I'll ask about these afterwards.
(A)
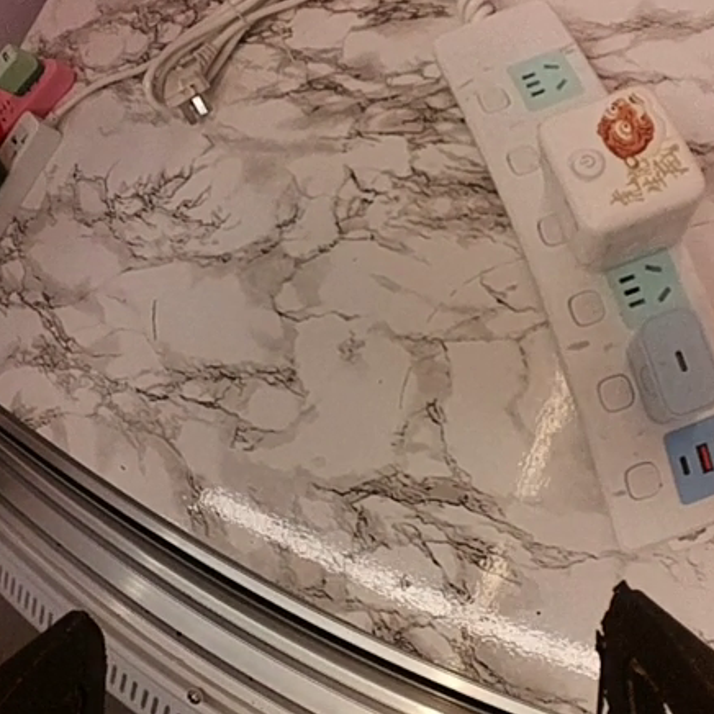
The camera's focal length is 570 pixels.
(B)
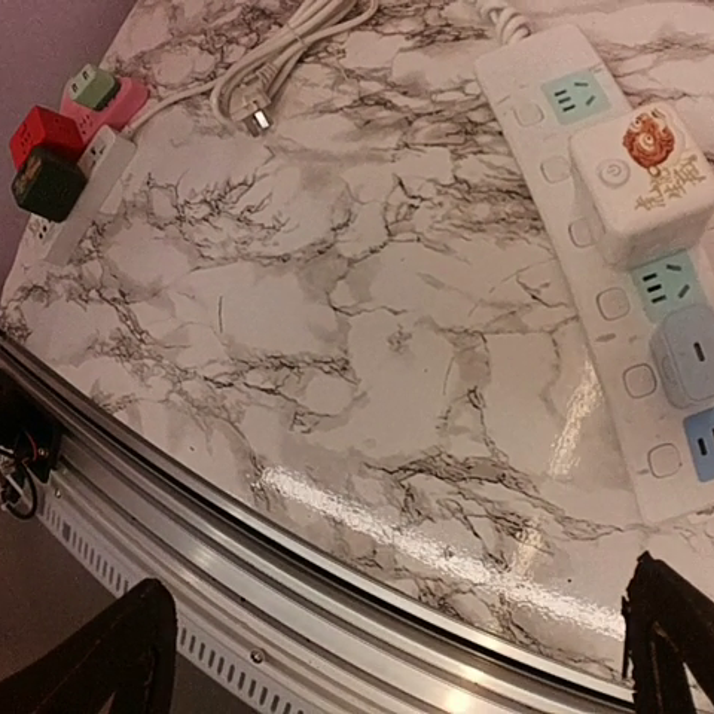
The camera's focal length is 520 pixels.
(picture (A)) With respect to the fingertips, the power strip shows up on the right side of the frame.
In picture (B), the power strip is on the right.
